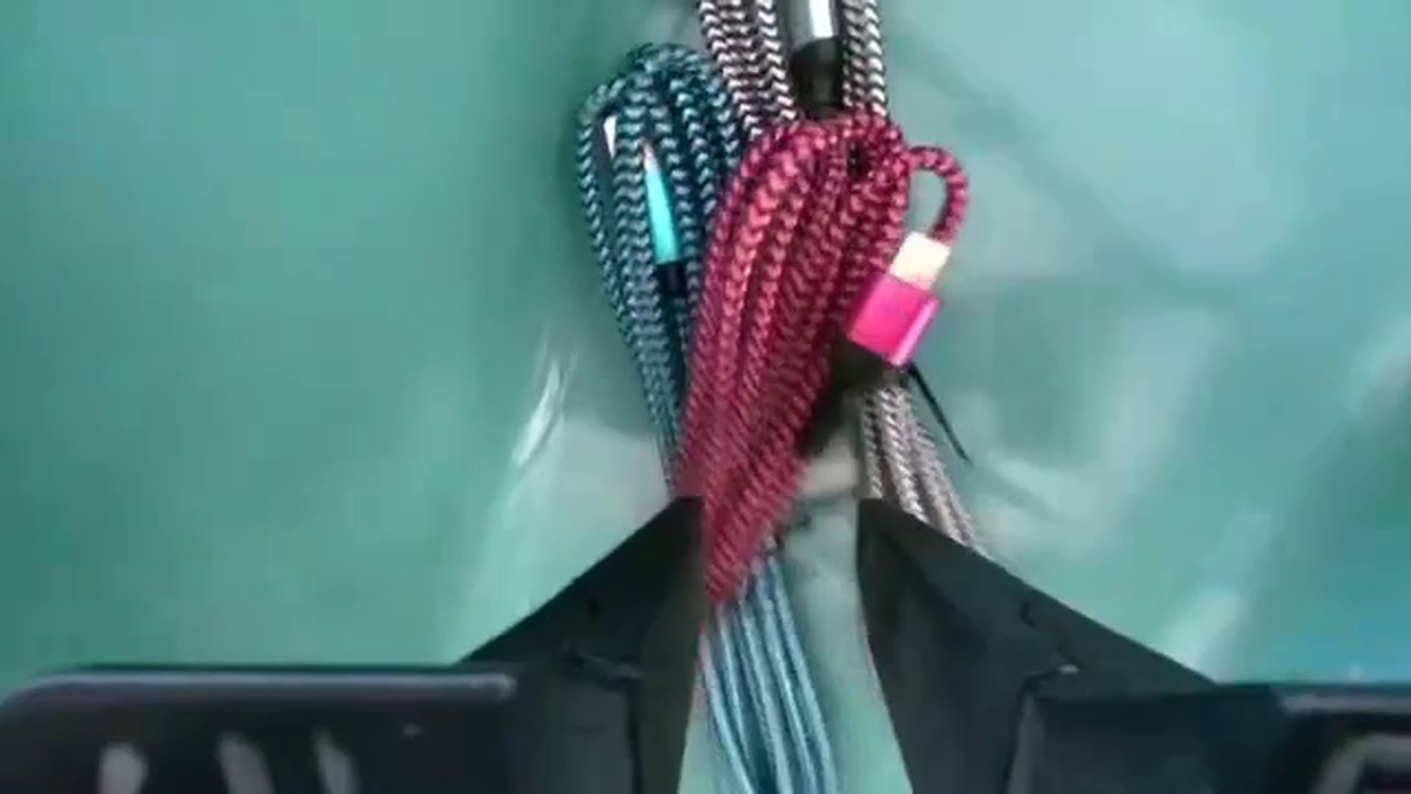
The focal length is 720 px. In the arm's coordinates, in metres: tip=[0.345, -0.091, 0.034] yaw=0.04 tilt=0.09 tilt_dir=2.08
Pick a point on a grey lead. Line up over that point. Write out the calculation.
Grey lead: pixel (894, 451)
Going straight down, the gripper lands at: (776, 516)
Offset right in the picture: about 0.019 m
Offset up in the picture: about 0.010 m
Picture right, in the arm's axes = (cos(yaw), sin(yaw)) = (cos(0.04), sin(0.04)) = (0.999, 0.040)
Picture up, in the arm's axes = (-sin(yaw), cos(yaw)) = (-0.040, 0.999)
Move = offset right * picture right + offset up * picture up = 0.019 * (0.999, 0.040) + 0.010 * (-0.040, 0.999) = (0.019, 0.011) m
New position = tip + move = (0.345, -0.091) + (0.019, 0.011) = (0.364, -0.080) m
Length of the move = sqrt(0.019^2 + 0.011^2) = 0.022 m
Lined up already (within 0.02 m)? 0.022 >= 0.02, so no
